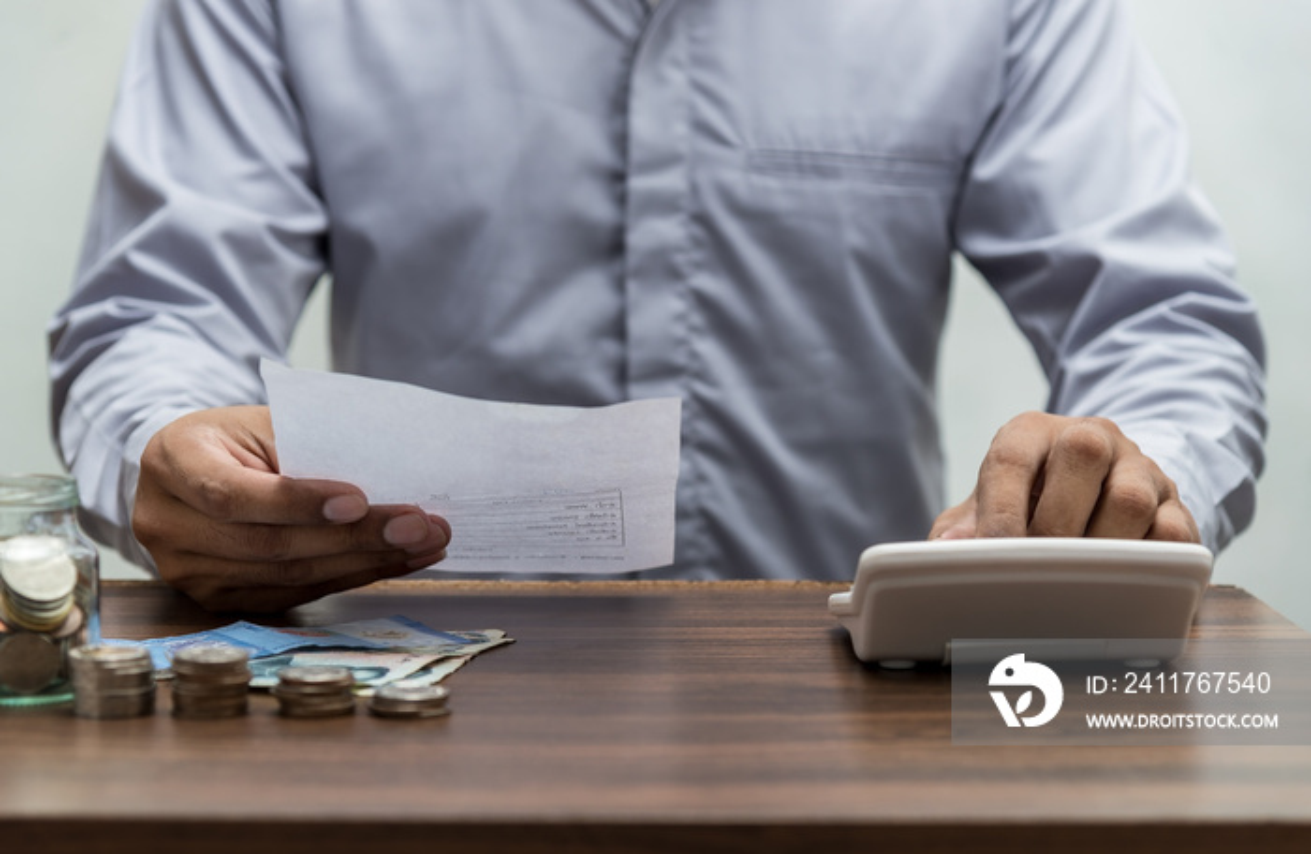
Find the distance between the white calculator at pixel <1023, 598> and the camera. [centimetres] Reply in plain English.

It's 89.4 cm away.

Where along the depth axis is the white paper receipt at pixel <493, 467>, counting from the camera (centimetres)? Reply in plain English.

100.1 cm or so.

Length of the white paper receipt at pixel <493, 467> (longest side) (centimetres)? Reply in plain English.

It measures roughly 19.0 cm.

